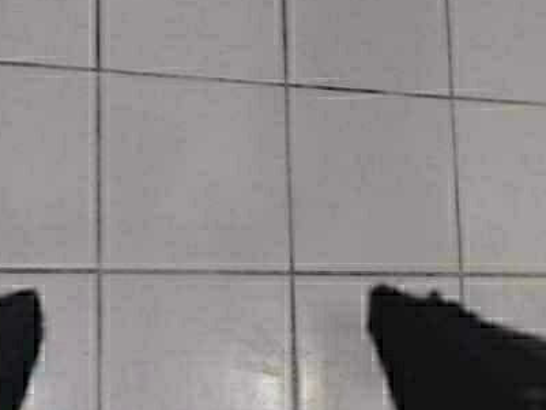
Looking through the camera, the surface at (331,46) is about 1388 mm away.
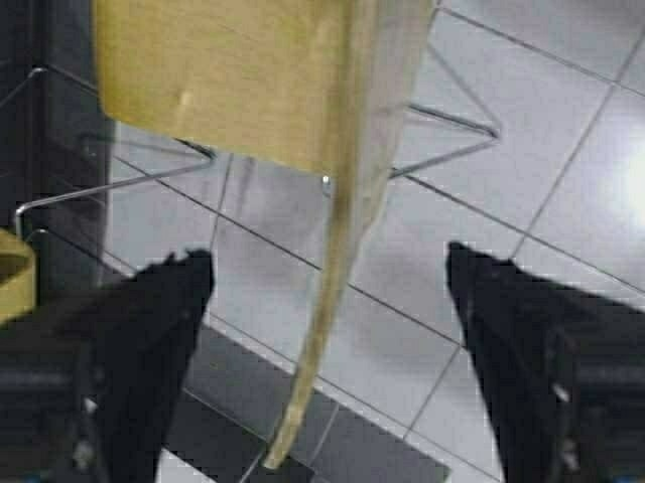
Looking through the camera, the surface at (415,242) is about 1186 mm away.
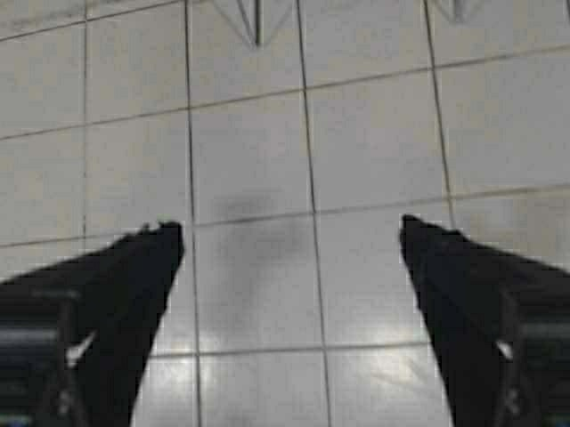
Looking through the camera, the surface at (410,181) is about 1189 mm away.
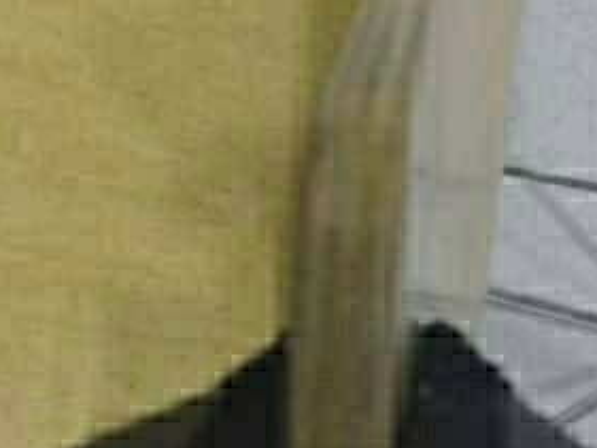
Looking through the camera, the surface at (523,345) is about 927 mm away.
